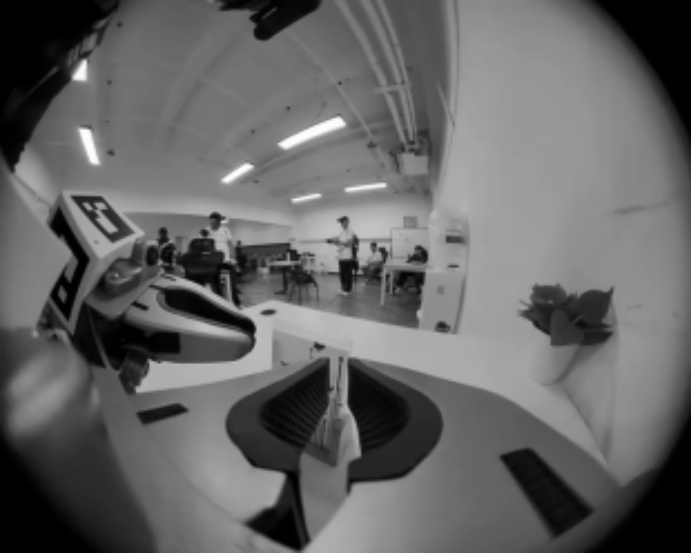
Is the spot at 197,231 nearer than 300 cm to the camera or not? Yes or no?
no
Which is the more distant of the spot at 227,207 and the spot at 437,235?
spot at 227,207
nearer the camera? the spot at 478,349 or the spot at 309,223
spot at 478,349
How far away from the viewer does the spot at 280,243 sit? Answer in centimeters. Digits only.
502
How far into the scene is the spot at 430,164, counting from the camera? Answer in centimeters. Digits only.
291
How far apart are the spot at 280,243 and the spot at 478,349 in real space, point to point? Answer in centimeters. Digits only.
541
